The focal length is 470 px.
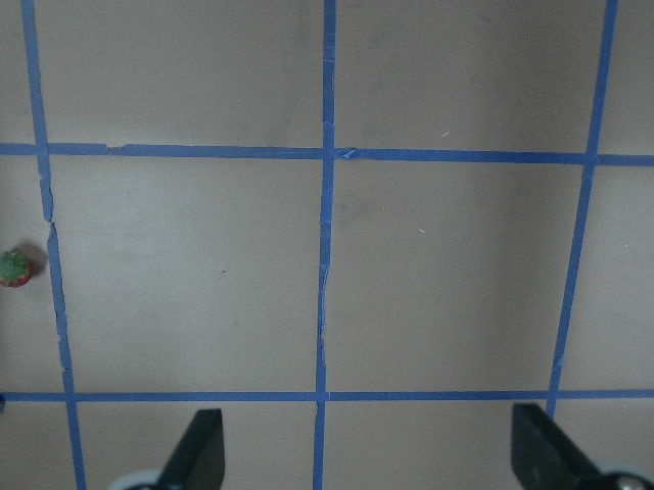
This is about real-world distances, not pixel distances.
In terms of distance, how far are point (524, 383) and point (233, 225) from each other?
32.7 centimetres

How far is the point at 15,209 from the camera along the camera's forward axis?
410mm

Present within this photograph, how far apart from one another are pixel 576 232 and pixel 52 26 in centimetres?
48.3

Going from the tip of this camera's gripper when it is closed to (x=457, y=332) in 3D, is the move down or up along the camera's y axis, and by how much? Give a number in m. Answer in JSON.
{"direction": "down", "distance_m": 0.025}

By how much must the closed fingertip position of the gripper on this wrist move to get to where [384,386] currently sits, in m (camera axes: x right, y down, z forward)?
(0.043, 0.081, 0.309)

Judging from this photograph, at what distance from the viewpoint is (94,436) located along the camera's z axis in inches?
18.37

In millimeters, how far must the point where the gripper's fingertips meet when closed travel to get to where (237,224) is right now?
289

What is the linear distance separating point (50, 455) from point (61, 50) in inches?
15.04

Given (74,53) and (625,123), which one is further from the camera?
(625,123)

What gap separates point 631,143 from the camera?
42.2 centimetres

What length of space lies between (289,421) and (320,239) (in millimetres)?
189

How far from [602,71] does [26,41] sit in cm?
47.9

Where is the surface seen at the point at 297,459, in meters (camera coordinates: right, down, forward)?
(-0.031, 0.218, 0.485)

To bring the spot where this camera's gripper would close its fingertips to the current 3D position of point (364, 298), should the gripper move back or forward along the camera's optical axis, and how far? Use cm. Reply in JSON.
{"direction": "forward", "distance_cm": 28.6}

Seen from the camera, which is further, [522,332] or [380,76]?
[522,332]

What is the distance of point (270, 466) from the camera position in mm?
485

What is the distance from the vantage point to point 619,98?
412 mm

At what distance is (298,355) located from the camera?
457 mm

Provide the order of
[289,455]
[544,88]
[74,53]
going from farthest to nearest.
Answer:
[289,455] > [544,88] > [74,53]

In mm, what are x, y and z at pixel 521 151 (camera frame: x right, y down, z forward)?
(171, -84, 420)

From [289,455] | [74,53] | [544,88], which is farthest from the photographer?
[289,455]

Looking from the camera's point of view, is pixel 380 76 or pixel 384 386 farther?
pixel 384 386

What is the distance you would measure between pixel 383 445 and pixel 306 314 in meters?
0.164

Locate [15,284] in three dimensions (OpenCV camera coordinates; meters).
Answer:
(-0.267, 0.032, 0.404)

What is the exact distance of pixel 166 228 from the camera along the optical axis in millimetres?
420

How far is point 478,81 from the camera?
0.403 m

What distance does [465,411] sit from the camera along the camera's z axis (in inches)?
18.94
